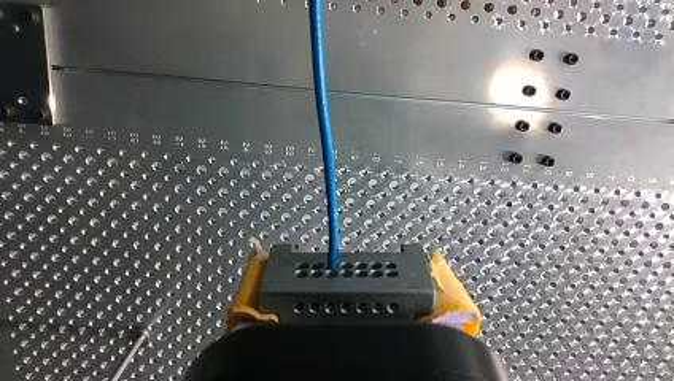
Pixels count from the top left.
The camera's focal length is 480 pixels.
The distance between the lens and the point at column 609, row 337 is 50.2 centimetres.
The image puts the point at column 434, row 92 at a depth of 42.3 centimetres.
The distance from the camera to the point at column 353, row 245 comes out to 46.7 centimetres.
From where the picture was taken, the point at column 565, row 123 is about 43.2 centimetres away.
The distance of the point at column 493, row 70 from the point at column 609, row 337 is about 30.7 centimetres.
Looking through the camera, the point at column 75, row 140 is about 43.2 centimetres away.
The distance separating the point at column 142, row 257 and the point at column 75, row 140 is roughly 12.4 centimetres.
